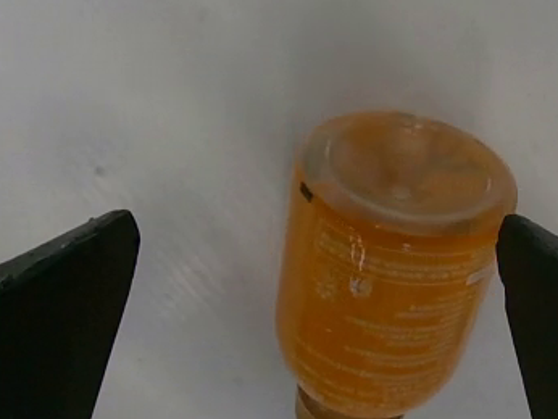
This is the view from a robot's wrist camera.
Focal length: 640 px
Measured from the camera, the orange bottle near (400,199) is 0.16 metres away.
Seen from the wrist camera, the orange bottle near (400,199) is offset from the fingertips by 0.02 metres right.
